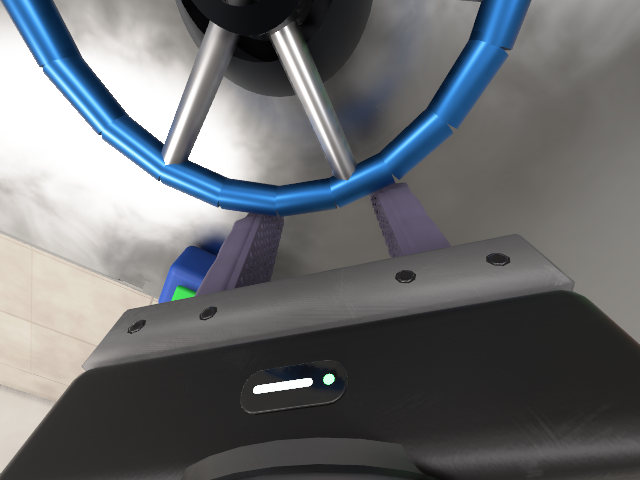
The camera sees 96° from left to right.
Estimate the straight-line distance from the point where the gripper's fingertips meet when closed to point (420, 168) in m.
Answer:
0.097

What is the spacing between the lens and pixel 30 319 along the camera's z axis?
1.699 m

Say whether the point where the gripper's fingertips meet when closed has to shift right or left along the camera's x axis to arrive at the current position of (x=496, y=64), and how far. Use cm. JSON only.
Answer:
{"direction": "right", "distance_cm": 6.2}

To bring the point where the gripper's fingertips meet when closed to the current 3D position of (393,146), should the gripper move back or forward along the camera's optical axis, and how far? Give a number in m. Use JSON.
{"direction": "back", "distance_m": 0.058}

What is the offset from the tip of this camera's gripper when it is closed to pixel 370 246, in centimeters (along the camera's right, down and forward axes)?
(4.6, 3.4, 9.0)

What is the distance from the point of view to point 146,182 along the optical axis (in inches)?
10.10

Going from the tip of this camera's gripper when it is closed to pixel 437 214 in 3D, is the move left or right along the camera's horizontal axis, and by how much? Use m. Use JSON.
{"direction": "right", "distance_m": 0.100}

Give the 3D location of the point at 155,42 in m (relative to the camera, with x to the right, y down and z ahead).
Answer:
(-0.114, -0.137, 0.201)

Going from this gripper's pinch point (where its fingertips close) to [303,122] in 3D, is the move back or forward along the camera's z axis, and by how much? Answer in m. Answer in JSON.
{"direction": "forward", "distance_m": 0.037}

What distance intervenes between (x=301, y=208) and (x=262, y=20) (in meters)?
0.073

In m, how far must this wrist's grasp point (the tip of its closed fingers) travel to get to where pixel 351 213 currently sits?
0.079

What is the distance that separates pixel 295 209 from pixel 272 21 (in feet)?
0.238

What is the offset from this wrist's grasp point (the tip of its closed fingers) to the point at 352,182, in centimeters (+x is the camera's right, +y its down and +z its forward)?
(1.3, 0.2, -5.2)

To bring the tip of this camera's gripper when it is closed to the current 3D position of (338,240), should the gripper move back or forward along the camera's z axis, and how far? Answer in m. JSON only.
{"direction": "forward", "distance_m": 0.090}

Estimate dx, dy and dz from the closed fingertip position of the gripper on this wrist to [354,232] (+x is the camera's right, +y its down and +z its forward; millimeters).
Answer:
(30, 21, 84)

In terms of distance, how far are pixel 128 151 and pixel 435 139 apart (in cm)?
13.4

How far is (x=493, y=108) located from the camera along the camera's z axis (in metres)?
0.207

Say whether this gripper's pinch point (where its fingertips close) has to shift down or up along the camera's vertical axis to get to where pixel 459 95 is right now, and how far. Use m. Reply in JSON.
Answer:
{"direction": "up", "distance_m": 0.027}

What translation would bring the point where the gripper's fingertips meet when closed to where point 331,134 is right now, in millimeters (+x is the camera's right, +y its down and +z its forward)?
(3, -16, -61)

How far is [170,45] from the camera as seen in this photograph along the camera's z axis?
20.1 cm
